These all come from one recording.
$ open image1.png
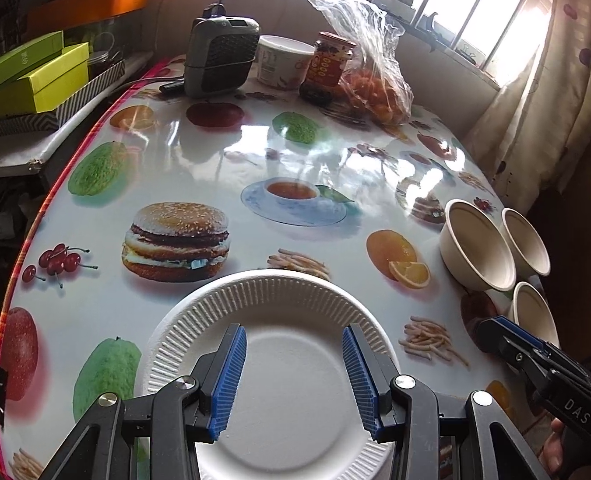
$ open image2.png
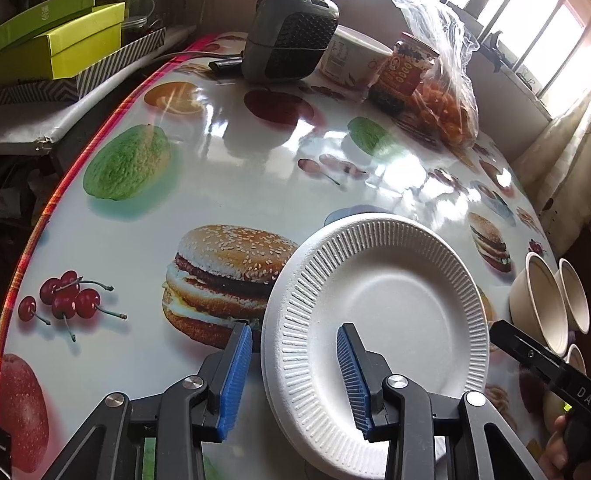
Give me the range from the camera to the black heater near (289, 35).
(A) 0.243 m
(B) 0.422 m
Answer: A
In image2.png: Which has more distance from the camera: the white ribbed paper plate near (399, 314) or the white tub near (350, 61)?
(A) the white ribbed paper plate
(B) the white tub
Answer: B
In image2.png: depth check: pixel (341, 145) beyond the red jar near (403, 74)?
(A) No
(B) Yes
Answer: A
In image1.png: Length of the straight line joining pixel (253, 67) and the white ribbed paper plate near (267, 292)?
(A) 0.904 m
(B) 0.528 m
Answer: B
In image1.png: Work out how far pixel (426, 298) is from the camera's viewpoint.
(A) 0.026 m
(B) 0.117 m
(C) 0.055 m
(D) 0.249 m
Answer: D
